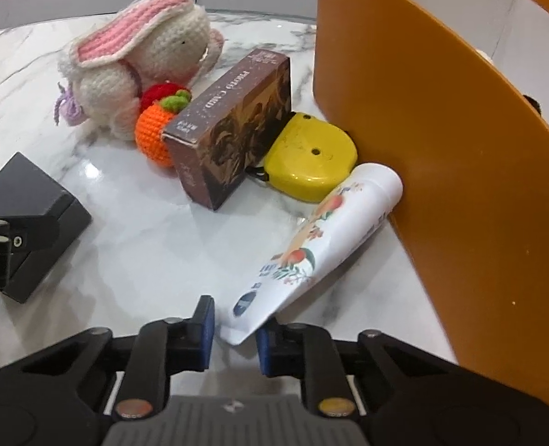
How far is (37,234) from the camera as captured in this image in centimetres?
14.1

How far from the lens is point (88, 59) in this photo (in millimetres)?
172

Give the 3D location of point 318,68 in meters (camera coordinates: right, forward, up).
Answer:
(0.032, 0.218, 0.105)

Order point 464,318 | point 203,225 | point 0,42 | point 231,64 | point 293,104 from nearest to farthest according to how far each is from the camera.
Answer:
point 464,318, point 203,225, point 293,104, point 231,64, point 0,42

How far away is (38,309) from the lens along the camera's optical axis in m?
0.167

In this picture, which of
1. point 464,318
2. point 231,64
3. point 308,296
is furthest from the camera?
point 231,64

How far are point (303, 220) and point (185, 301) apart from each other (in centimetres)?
8.0

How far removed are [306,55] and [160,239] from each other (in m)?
0.204

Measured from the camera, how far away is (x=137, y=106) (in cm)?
20.3

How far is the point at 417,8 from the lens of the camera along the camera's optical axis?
4.26 inches

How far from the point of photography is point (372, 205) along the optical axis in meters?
0.154

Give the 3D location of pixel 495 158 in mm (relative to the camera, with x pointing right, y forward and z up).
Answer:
(78, 102, 22)

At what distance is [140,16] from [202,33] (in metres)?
0.040

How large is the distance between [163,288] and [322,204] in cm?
9.4

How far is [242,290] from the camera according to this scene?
17.7 centimetres

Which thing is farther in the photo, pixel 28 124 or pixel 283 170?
pixel 28 124

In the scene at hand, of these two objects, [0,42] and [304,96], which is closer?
[304,96]

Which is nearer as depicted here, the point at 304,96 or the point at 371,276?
the point at 371,276

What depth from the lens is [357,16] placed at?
0.490 feet

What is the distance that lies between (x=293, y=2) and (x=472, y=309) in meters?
1.189

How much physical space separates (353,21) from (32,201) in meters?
0.204

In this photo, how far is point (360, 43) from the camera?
158mm

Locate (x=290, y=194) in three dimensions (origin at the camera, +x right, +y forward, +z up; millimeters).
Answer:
(9, 204, 17)
